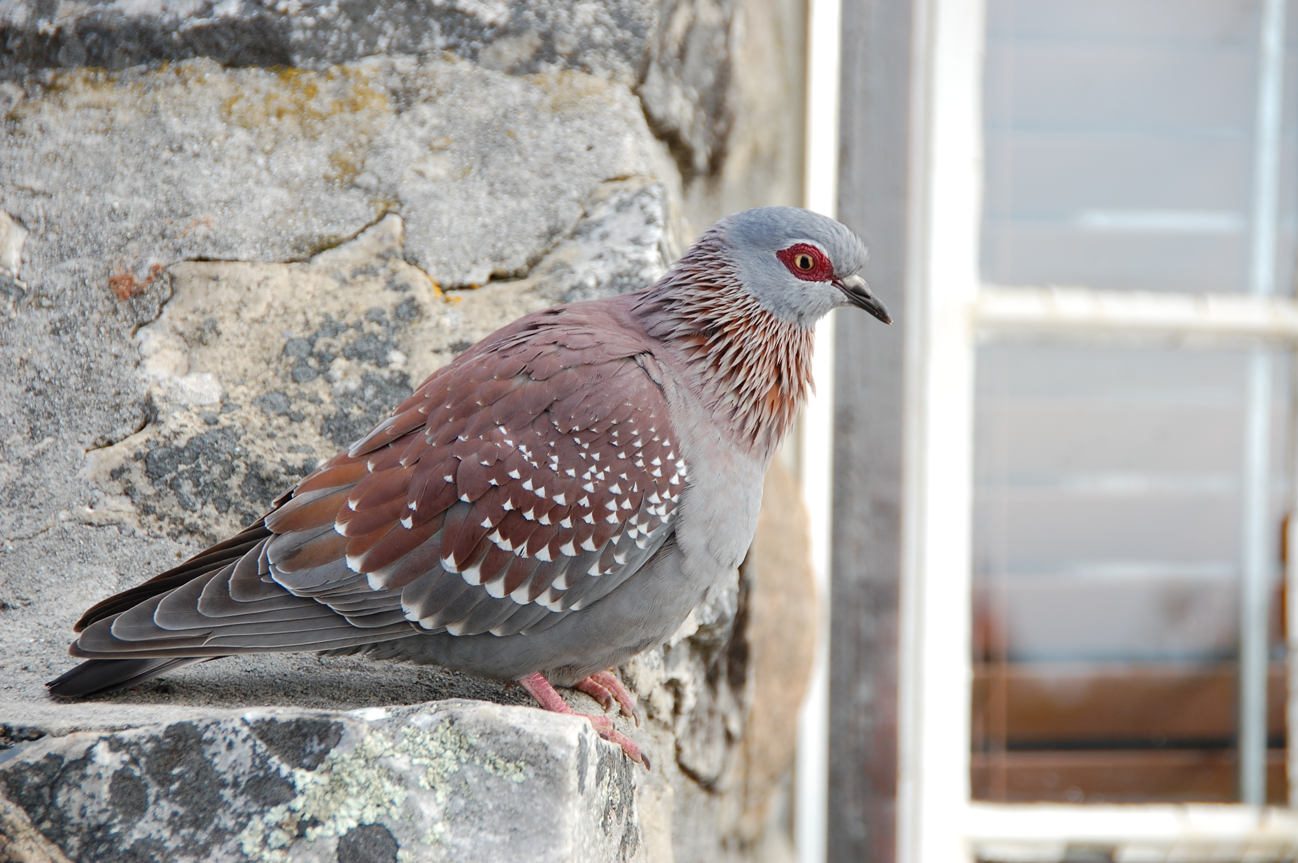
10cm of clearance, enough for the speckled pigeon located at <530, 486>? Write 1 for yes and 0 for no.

0

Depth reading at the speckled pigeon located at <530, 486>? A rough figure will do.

46cm

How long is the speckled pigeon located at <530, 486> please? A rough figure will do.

32cm

